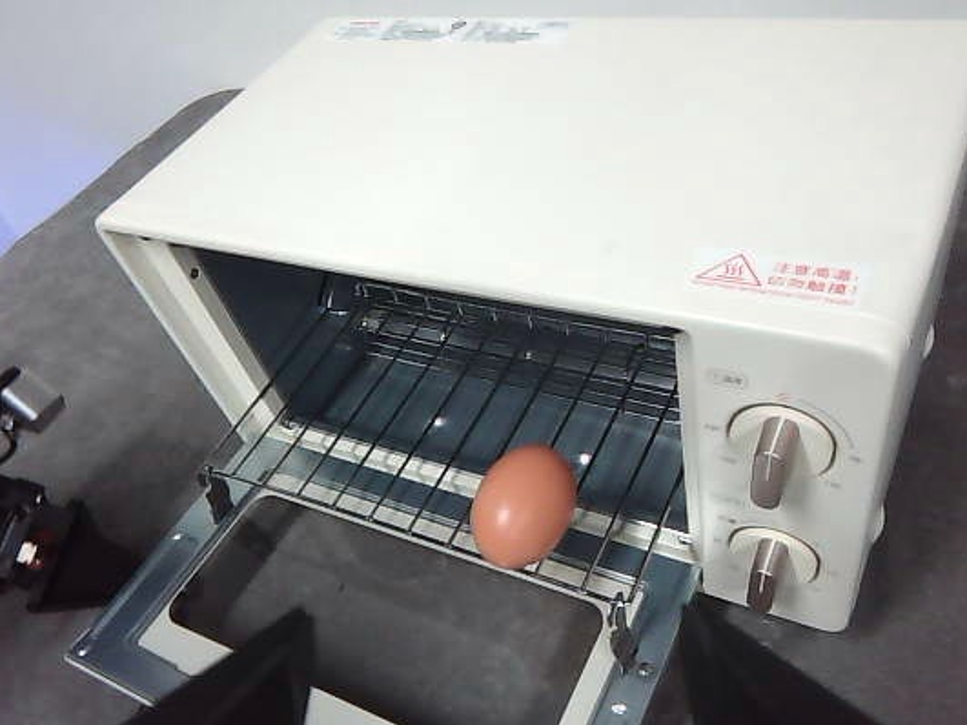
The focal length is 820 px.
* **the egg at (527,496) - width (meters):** 0.045
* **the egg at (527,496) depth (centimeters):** 36.7
